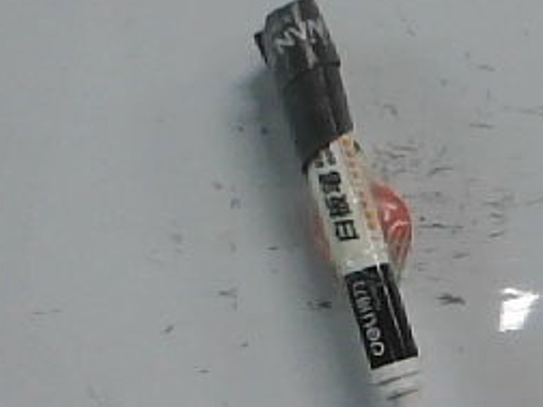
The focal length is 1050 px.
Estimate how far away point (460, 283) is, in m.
0.326
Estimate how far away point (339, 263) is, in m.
0.304
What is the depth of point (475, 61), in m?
0.329
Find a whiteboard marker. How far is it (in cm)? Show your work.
Location: (294, 41)
Edge pixels: (282, 7), (419, 402)
Span in pixels = sqrt((419 - 282)**2 + (402 - 7)**2) = 418 px
True span ~ 12.0 cm
Distance from the camera = focal length * true span / span in pixels = 1050 * 12.0 / 418 = 30.1 cm
